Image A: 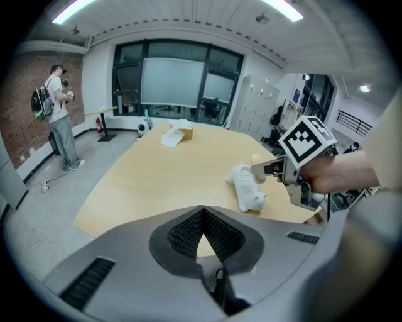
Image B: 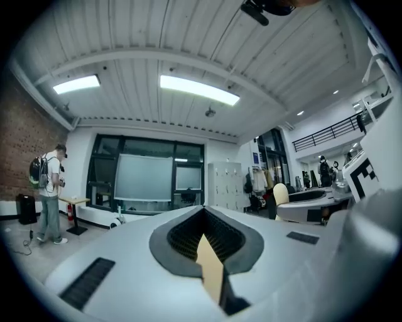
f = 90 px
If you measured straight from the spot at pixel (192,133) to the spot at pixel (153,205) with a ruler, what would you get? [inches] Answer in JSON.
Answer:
{"answer_in": 89.7}
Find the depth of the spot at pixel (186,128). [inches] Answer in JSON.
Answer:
{"answer_in": 103.4}
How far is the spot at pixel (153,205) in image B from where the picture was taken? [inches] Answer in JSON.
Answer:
{"answer_in": 88.8}
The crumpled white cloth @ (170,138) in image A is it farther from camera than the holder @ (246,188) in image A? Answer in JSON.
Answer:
{"answer": true}
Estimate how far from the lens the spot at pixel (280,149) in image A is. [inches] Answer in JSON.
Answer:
{"answer_in": 103.9}
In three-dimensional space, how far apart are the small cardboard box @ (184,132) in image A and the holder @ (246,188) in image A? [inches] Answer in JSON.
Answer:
{"answer_in": 17.4}
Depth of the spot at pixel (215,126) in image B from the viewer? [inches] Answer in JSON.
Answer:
{"answer_in": 104.1}
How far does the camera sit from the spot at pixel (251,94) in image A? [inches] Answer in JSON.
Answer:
{"answer_in": 66.4}
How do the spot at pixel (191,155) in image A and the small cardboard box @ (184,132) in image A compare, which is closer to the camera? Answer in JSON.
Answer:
{"answer": "spot at pixel (191,155) in image A"}
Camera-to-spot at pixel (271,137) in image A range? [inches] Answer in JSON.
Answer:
{"answer_in": 105.8}
